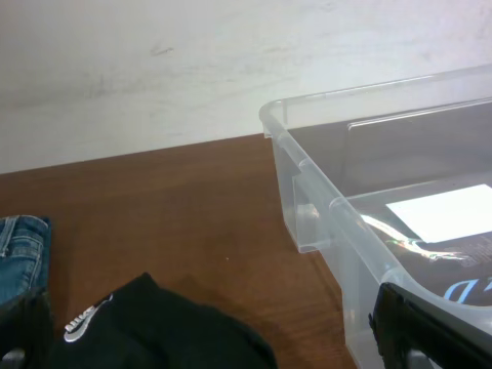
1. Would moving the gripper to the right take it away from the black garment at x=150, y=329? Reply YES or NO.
YES.
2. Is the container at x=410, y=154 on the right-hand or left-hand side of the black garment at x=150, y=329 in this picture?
Right.
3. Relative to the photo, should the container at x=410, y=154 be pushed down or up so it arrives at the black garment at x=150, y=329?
Down.
